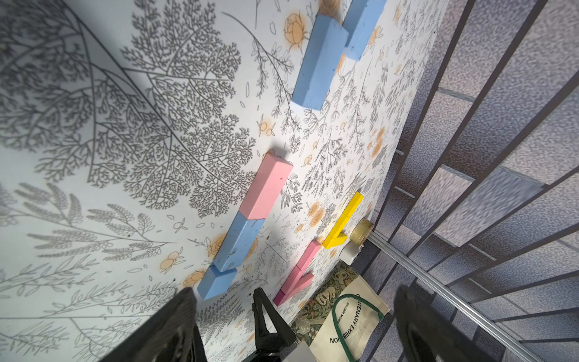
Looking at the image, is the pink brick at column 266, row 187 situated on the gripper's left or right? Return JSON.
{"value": "left"}
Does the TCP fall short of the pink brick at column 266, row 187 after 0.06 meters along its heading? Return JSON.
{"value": true}
